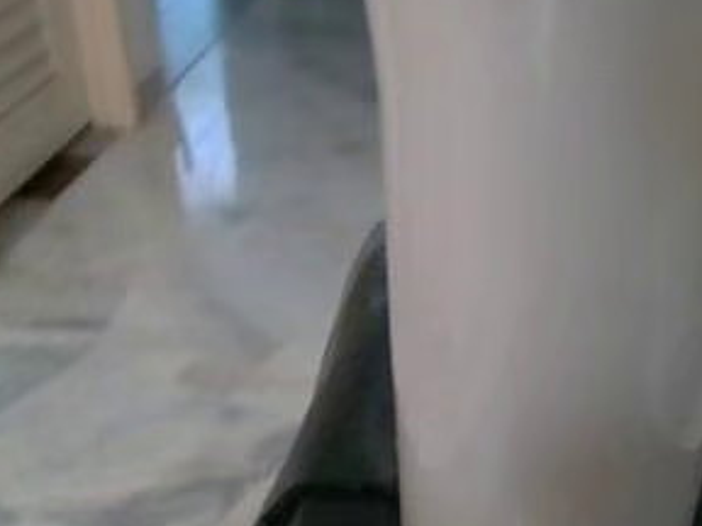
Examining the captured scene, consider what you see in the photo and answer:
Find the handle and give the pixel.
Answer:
(549,278)

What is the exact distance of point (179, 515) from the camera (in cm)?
115.6

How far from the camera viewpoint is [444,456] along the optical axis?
0.062 metres

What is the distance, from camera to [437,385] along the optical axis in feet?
0.197

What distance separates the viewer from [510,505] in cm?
6.1

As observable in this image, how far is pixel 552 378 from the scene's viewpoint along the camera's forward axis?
0.184ft

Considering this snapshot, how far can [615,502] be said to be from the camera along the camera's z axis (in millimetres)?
60
